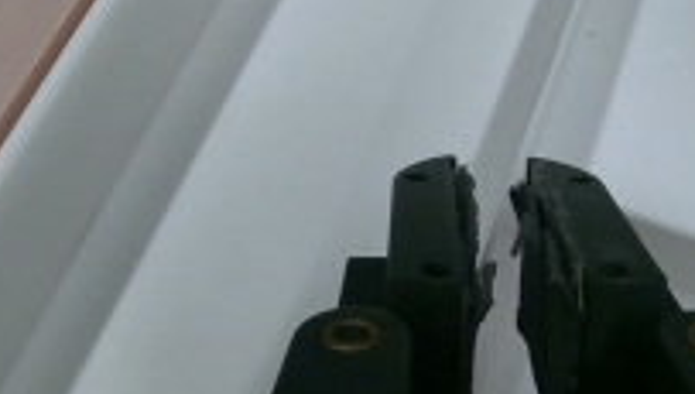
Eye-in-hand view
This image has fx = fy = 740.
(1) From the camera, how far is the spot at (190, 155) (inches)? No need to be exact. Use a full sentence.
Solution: The spot at (190, 155) appears at a camera distance of 6 inches.
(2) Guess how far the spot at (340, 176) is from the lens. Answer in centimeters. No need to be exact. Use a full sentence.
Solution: Looking through the camera, the spot at (340, 176) is about 15 centimeters away.
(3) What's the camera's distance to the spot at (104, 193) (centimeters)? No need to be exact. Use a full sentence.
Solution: The camera is separated from the spot at (104, 193) by 14 centimeters.
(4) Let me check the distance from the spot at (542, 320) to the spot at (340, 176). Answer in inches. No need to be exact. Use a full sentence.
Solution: Measured point to point, the spot at (542, 320) and the spot at (340, 176) are 3 inches apart.
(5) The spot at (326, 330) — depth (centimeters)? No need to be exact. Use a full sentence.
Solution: In camera coordinates, the spot at (326, 330) has a depth of 7 centimeters.
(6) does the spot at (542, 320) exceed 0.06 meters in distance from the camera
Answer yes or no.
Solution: Yes.
